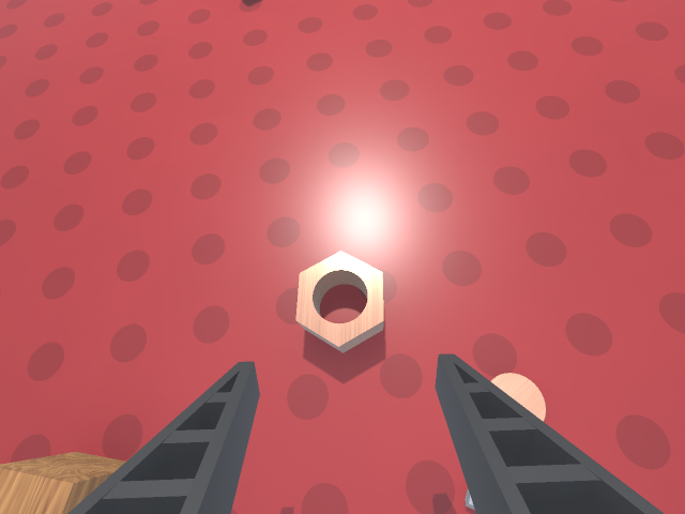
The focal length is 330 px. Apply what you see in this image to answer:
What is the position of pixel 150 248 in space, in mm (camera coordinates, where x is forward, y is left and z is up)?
(192, 111, 5)

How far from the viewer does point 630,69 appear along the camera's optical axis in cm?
21.1

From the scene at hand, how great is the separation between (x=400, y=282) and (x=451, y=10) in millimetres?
219

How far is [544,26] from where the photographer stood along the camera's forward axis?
233 mm

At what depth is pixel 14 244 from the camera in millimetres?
203

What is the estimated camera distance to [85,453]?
0.15 meters

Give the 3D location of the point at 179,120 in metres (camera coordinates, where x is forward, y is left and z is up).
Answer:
(0.231, 0.113, 0.095)

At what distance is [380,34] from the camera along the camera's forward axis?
0.809 ft

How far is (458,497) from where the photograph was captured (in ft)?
0.43

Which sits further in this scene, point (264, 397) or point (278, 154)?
point (278, 154)

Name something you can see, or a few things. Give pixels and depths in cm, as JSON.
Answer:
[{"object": "nut", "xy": [330, 278], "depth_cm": 16.1}]

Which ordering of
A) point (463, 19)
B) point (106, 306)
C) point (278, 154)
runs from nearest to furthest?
point (106, 306)
point (278, 154)
point (463, 19)

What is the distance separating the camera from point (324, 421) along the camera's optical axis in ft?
0.49

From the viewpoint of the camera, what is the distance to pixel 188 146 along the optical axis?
22.1cm

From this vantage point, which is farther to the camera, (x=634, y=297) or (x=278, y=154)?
(x=278, y=154)

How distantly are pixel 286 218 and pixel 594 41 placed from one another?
0.24 metres

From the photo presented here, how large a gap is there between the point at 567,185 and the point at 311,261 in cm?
14.6

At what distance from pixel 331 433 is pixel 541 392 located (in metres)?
0.09
